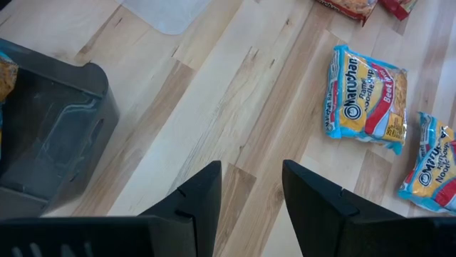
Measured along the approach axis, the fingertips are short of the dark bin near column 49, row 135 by 0.135 m.
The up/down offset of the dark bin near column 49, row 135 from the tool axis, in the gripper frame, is 0.035 m down.
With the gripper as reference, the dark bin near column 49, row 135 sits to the left.
